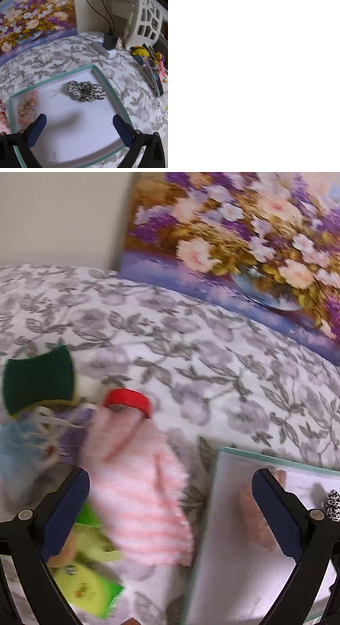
Q: I want to know how far the pink scrunchie at 27,108 is from the camera. Measure in m. Leave out the unit.
A: 0.158
Q: Any idea how far the pink scrunchie at 27,108 is from the teal-rimmed box at 104,80 in m? Leave out the unit.
A: 0.218
Q: Let me know the depth of the spotted scrunchie at 86,90. Measure in m. Leave out the unit.
A: 0.186
Q: Between point 69,66 and the teal-rimmed box at 104,80, which is further from where the shot was taken?
A: point 69,66
Q: Depth reading at point 101,63 in m? Leave out the unit.
A: 0.289
Q: Of point 80,29 and point 21,48, which is a longer way from the camera?
A: point 80,29
Q: How far from the camera would you say point 89,27 is in m? Leave out the unit.
A: 0.468
Q: quick q: point 32,151 under 0.09 meters from the cam?
A: no
